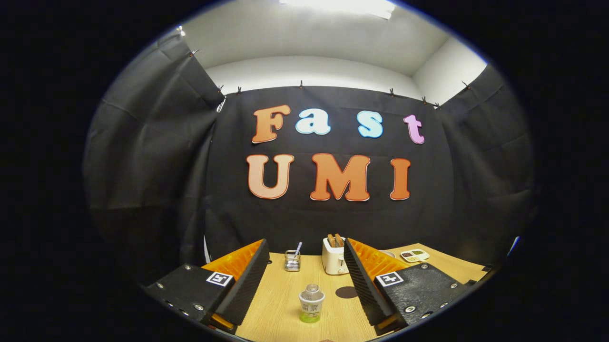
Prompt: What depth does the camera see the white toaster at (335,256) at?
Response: The camera is 21.7 inches from the white toaster at (335,256).

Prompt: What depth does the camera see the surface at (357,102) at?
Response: The camera is 39.6 inches from the surface at (357,102).

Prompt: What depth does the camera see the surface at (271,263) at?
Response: The camera is 26.0 inches from the surface at (271,263).

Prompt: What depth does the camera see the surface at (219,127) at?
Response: The camera is 39.7 inches from the surface at (219,127).

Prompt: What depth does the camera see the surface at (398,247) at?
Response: The camera is 31.8 inches from the surface at (398,247).

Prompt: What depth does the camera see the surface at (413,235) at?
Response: The camera is 32.8 inches from the surface at (413,235).

